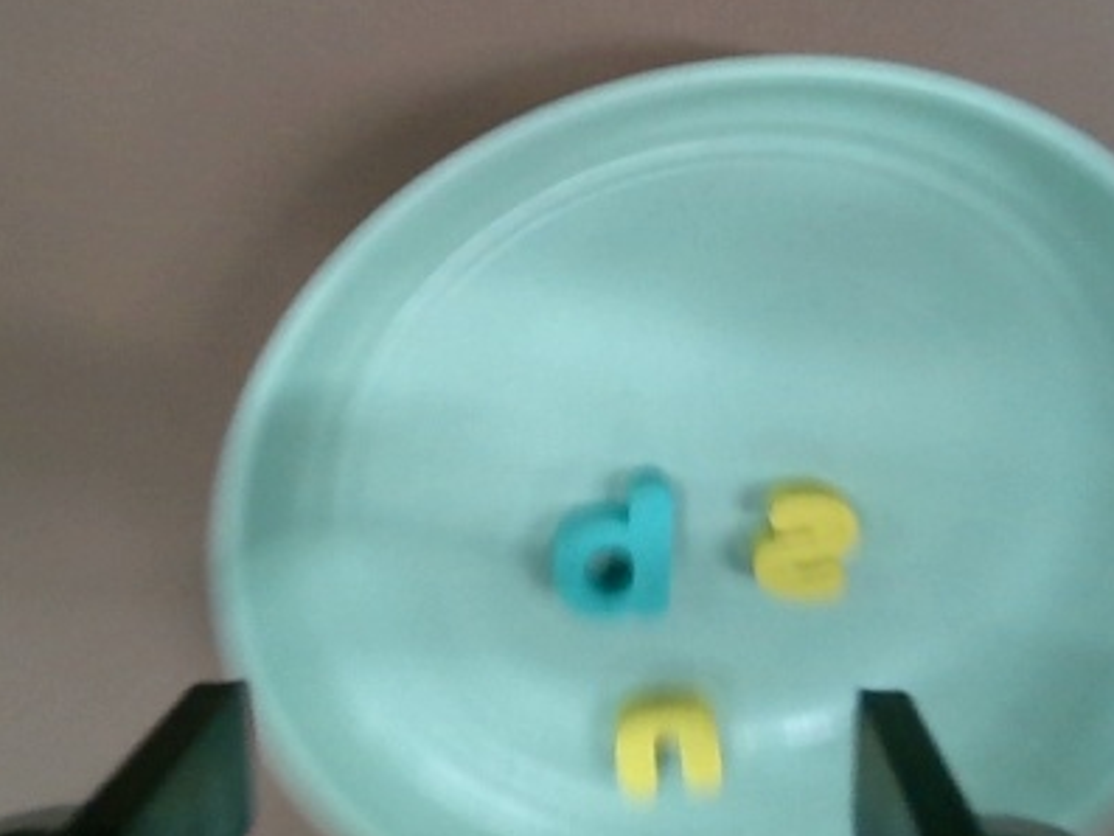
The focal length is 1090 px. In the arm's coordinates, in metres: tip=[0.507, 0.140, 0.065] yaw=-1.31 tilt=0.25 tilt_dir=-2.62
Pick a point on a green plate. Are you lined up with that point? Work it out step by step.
Green plate: at (430, 349)
Going straight down, the gripper lands at: (556, 516)
Offset right in the picture ≈ -0.022 m
Offset up in the picture ≈ 0.039 m
Picture right, in the arm's axes = (cos(yaw), sin(yaw)) = (cos(-1.31), sin(-1.31)) = (0.258, -0.966)
Picture up, in the arm's axes = (-sin(yaw), cos(yaw)) = (0.966, 0.258)
Move = offset right × picture right + offset up × picture up = -0.022 × (0.258, -0.966) + 0.039 × (0.966, 0.258) = (0.032, 0.031) m
New position = tip + move = (0.507, 0.140) + (0.032, 0.031) = (0.539, 0.171) m
Length of the move = √(0.032² + 0.031²) = 0.045 m
Lined up (within 0.02 m)? 0.045 ≥ 0.02, so no
